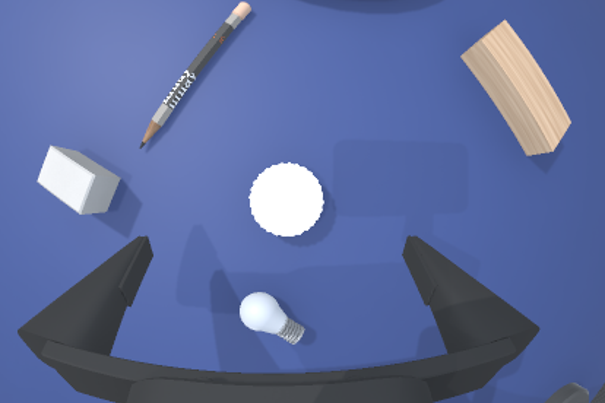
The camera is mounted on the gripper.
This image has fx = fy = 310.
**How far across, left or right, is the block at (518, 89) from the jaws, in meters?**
0.145 m to the right

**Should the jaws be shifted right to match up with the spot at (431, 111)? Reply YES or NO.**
YES

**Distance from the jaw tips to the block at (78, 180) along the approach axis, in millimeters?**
24 mm

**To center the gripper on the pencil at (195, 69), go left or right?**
Left

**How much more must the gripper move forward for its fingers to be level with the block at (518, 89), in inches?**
2.1 in

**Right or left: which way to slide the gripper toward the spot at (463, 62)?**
Right

